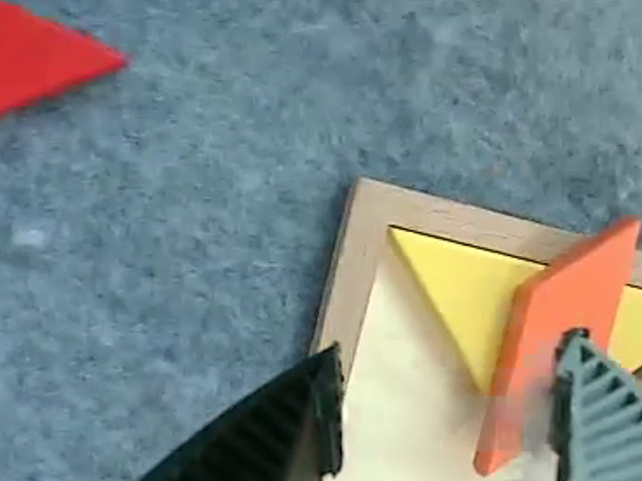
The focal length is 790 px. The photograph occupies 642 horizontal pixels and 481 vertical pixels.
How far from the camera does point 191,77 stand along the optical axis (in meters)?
0.191

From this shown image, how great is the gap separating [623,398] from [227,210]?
0.114 meters

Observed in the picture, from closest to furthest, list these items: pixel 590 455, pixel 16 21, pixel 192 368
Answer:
pixel 590 455 → pixel 16 21 → pixel 192 368

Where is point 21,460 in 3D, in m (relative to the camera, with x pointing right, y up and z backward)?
(-0.072, -0.053, -0.196)

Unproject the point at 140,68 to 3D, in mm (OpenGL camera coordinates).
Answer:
(-42, 40, -189)

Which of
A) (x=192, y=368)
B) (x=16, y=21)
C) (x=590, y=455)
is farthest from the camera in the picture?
(x=192, y=368)

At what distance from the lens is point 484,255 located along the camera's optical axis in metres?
0.197

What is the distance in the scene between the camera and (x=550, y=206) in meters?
0.206

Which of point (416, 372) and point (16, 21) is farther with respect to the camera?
point (416, 372)

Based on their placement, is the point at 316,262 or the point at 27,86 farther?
the point at 316,262

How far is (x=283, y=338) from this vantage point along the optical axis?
0.202 metres

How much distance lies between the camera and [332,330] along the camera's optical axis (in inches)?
7.65

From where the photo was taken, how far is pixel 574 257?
0.195 m

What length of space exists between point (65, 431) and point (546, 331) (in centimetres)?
12.1

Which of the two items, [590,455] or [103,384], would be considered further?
[103,384]

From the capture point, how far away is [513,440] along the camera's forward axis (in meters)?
0.200

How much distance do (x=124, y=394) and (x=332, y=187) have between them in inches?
2.85

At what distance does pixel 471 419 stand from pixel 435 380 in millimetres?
15

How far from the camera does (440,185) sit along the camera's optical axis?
20.2 centimetres

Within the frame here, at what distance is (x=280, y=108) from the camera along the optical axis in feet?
0.640

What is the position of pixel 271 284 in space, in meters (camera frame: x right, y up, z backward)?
(-0.012, -0.011, -0.200)

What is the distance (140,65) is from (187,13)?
0.016 metres

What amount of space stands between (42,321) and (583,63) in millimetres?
150
